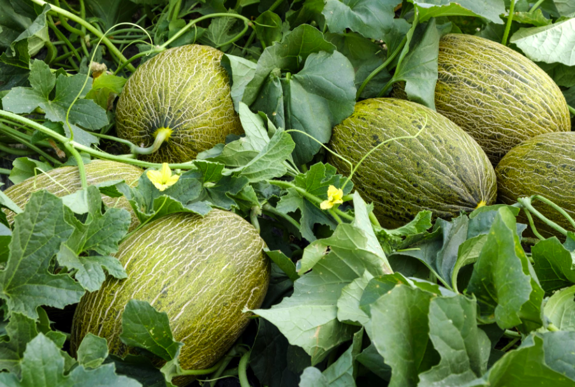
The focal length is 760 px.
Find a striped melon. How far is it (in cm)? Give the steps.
Location: (496, 94)
Opposite edges: (437, 59), (568, 131)
Apparent span = sqrt((568 - 437)^2 + (131 - 59)^2) = 149 px
True span: about 24.4 cm
Distance = focal length * true span / apparent span = 760 * 24.4 / 149 = 124.5 cm
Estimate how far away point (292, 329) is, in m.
0.917
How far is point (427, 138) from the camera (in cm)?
116.1
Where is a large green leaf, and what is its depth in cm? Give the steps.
Location: (505, 277)
Opposite edges: (499, 208), (513, 326)
Apparent span = sqrt((513 - 499)^2 + (326 - 208)^2) = 119 px
True span: about 13.1 cm
Distance = focal length * true span / apparent span = 760 * 13.1 / 119 = 83.7 cm
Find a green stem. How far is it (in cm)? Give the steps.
Location: (381, 67)
Opposite edges: (356, 99), (407, 37)
Apparent span = sqrt((407 - 356)^2 + (99 - 37)^2) = 80 px
True span: about 13.0 cm
Distance = focal length * true span / apparent span = 760 * 13.0 / 80 = 123.5 cm
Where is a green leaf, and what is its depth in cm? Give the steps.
Location: (327, 286)
Opposite edges: (294, 343), (364, 203)
Apparent span = sqrt((364 - 294)^2 + (343 - 203)^2) = 157 px
True span: about 19.4 cm
Distance = focal length * true span / apparent span = 760 * 19.4 / 157 = 93.9 cm
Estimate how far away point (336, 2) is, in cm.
120.6
